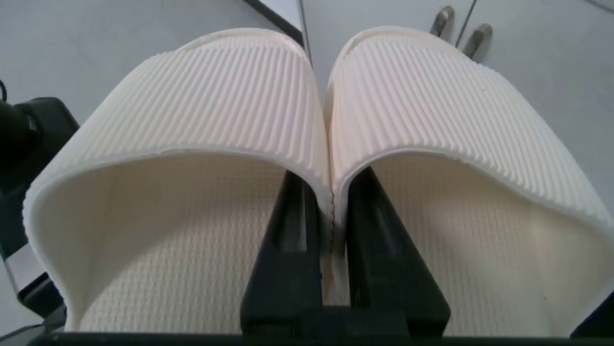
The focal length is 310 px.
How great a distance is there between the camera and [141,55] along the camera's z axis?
54.39 inches

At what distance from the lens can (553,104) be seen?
29.0cm
